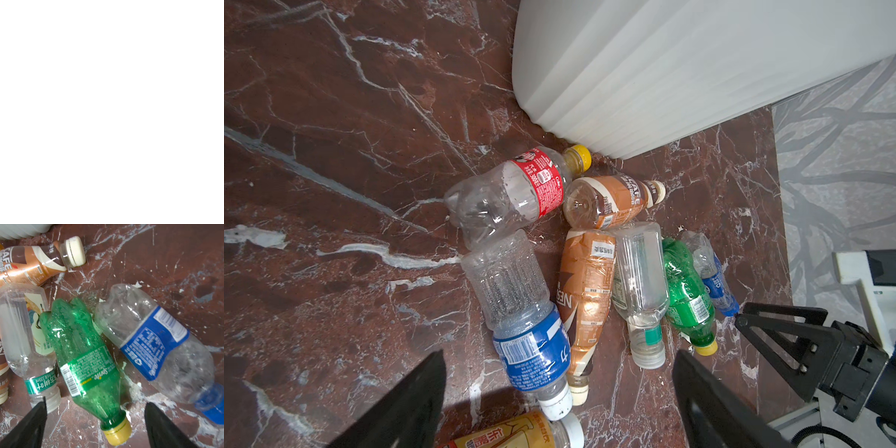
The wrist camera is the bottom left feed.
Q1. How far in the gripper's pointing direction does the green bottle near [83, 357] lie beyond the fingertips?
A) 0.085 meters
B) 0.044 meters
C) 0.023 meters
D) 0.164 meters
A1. B

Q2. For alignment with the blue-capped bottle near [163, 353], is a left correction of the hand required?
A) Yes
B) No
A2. B

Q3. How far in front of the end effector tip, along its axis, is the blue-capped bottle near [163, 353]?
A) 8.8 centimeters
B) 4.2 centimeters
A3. B

